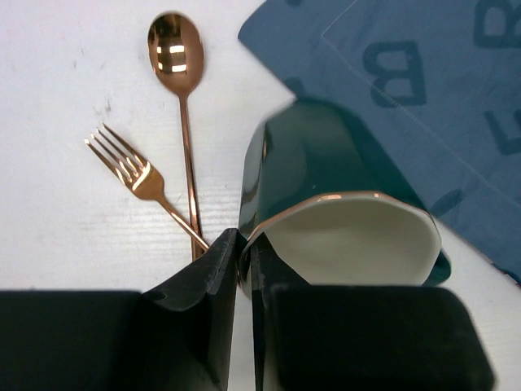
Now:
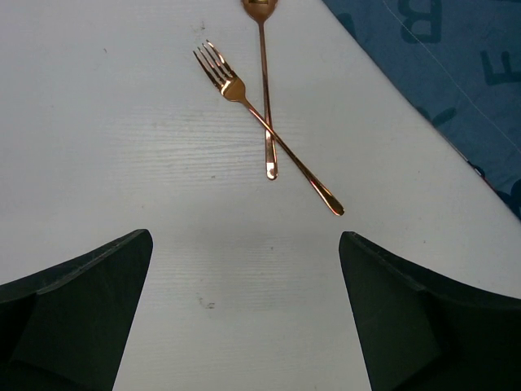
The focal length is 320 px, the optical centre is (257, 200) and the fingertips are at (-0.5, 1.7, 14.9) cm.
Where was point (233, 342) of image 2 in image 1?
out of view
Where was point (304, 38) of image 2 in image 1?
[242, 112]
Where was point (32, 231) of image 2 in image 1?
out of view
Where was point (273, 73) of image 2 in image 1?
[202, 160]
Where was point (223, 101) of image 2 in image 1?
[134, 200]
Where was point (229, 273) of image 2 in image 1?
out of view
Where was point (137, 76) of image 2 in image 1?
[19, 175]
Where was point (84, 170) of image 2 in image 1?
out of view
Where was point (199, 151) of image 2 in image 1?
[100, 272]
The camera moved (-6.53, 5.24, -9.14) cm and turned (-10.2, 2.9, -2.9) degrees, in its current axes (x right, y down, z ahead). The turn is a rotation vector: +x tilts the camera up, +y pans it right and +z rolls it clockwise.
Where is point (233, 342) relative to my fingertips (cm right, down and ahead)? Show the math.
Match in image 1: out of view, so can't triangulate
Estimated depth ≈ 32.4 cm
Right of the camera = (x − centre x) × depth / focal length = (233 − 257) × 32.4 / 320 = -2.4 cm
Down from the camera = (y − centre y) × depth / focal length = (342 − 200) × 32.4 / 320 = 14.4 cm
Offset = (right, down, depth) − fingertips = (-2.4, 14.4, 32.4) − (-0.5, 1.7, 14.9) = (-1.9, 12.7, 17.5) cm
Between the fingers? no
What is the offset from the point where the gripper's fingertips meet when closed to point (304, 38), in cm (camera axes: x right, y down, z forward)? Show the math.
Match in image 1: (242, 112)
Lens distortion: small
Corrected for the turn = (242, 112) rotated by (10.2, -2.9, 2.9) degrees = (230, 45)
Parallax in x = 230 − 304 = -74 px
Pixels from centre = 230 − 257 = -27 px
Depth = (focal length × move right − pixels from centre × move ahead) / parallax = (320 × (-6.53) − (-27) × (-9.14)) / (-74) = (-2089.6 − 246.78) / (-74) = -2336.38 / (-74) = 31.6 cm
Right of the camera ≈ 4.8 cm
Down from the camera ≈ -16.2 cm
Offset = (right, down, depth) − fingertips = (4.8, -16.2, 31.6) − (-0.5, 1.7, 14.9) = (5.3, -17.9, 16.7) cm
Between the fingers? no
